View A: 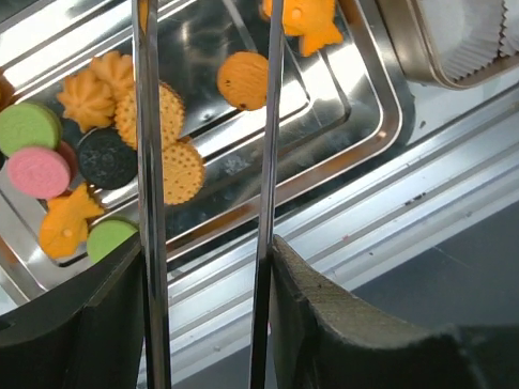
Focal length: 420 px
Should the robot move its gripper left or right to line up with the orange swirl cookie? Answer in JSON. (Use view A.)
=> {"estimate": "left"}
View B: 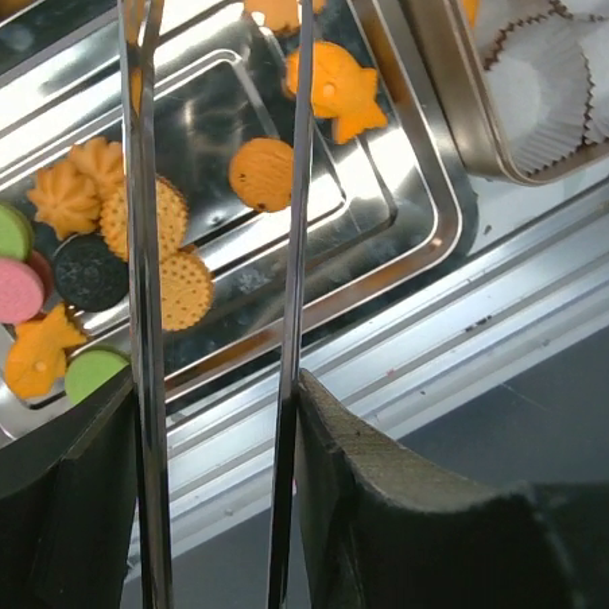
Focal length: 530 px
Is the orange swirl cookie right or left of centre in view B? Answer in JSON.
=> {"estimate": "left"}
